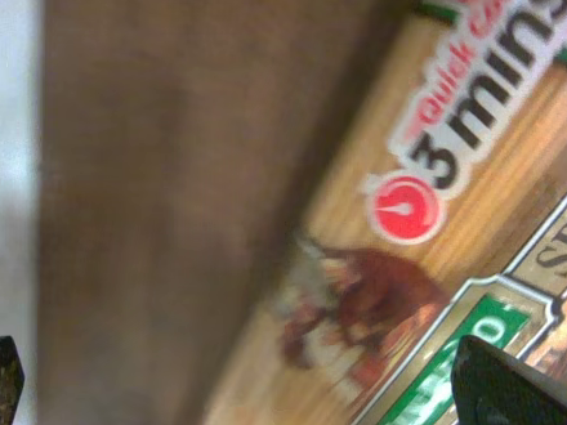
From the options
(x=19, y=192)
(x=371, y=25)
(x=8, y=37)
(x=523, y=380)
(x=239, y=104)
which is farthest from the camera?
(x=19, y=192)

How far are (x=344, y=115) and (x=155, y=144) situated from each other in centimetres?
8.7

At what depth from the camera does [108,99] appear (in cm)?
18.9

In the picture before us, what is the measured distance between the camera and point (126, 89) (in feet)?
0.601

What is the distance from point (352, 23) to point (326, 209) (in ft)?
0.209

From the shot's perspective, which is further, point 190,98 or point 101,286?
point 101,286

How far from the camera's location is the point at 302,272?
0.550 ft

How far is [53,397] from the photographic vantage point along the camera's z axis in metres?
0.262

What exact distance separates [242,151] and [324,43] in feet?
0.165

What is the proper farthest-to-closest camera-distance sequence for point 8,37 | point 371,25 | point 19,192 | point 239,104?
1. point 19,192
2. point 8,37
3. point 239,104
4. point 371,25

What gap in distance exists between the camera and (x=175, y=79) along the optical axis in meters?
0.172

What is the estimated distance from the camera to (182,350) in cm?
20.5

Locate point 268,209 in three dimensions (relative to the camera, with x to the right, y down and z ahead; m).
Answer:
(-0.006, -0.001, 0.168)

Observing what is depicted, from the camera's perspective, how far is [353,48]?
0.467ft

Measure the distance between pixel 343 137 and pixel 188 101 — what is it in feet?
0.222

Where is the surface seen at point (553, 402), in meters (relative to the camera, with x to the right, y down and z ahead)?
(0.042, 0.030, 0.070)

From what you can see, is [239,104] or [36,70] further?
[36,70]

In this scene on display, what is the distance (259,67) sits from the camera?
157 mm

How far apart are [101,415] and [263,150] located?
197 mm

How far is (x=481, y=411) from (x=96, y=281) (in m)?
0.196

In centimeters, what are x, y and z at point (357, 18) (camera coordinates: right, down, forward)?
(2.4, -6.4, 14.0)

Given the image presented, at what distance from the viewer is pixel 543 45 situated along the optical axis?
109 mm
